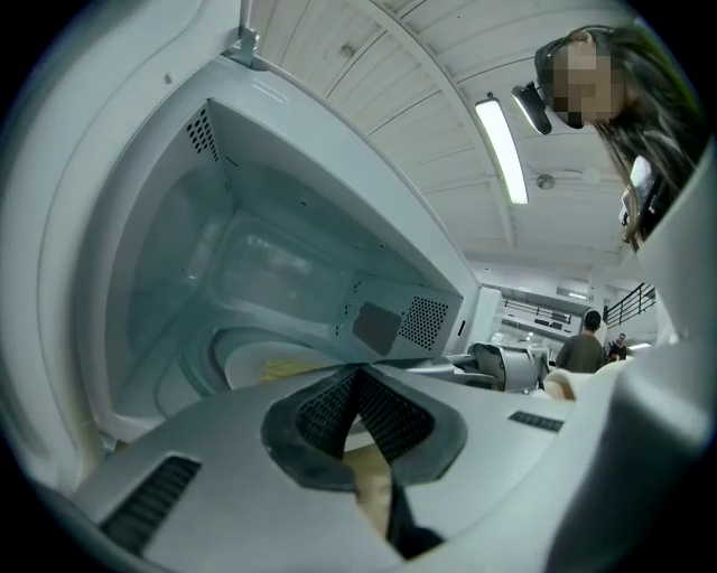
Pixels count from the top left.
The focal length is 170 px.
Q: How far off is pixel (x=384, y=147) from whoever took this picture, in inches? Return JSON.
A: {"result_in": 82}
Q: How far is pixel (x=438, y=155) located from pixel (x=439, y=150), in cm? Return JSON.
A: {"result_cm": 7}
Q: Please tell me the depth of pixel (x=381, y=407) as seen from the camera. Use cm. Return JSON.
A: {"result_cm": 8}
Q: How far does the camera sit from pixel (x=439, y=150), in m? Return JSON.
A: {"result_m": 1.72}
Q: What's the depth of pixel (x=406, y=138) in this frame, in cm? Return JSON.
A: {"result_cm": 177}
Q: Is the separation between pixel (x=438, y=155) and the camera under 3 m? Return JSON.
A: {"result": true}
